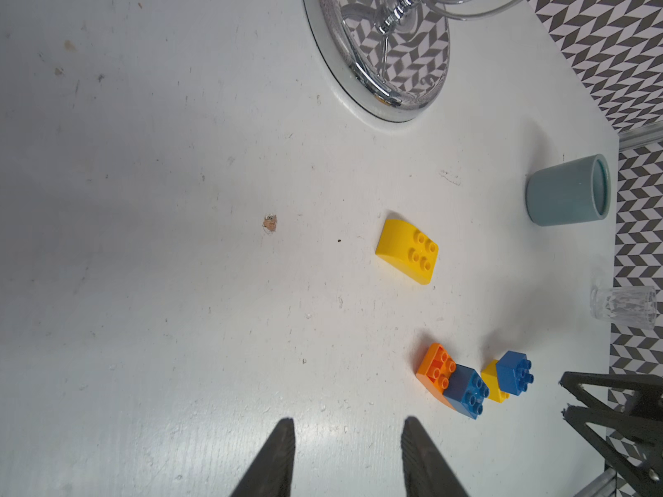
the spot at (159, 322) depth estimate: 154 millimeters.
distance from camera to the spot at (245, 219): 184 millimeters.
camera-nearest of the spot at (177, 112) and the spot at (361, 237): The spot at (177, 112).
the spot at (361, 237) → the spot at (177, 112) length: 150 millimeters.
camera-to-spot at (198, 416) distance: 161 millimeters.
